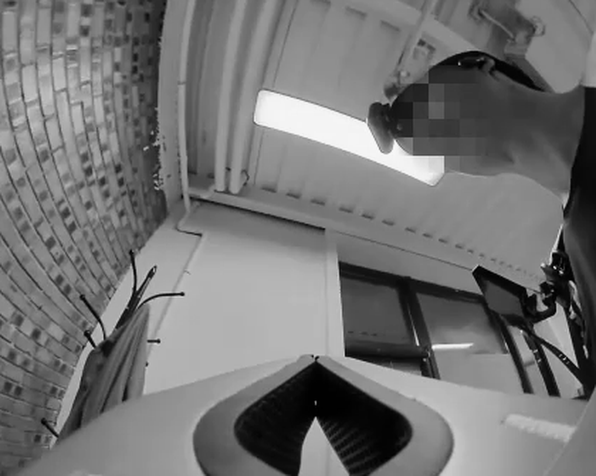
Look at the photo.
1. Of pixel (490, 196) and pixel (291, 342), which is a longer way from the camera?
pixel (490, 196)
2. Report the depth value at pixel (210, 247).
1.48 meters
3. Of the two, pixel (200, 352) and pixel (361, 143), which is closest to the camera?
pixel (200, 352)
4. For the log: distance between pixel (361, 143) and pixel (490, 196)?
1.64 meters
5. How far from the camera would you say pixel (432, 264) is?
2.05 meters
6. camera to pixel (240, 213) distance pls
1.84 meters
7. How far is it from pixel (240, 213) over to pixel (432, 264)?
2.02 meters
